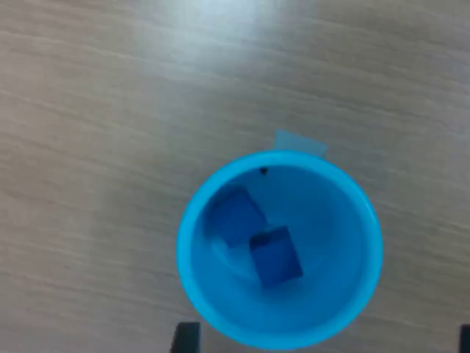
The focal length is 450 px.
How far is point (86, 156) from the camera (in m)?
0.290
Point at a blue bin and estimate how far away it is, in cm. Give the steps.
Position in the image: (192, 243)
Opposite edges: (202, 317), (355, 183)
Apparent size = √((355 - 202)² + (317 - 183)²) = 203 px
True size ≈ 9.9 cm
Distance from the camera = focal length × true size / apparent size = 450 × 9.9 / 203 = 21.9 cm
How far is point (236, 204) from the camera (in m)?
0.270
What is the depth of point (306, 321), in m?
0.236
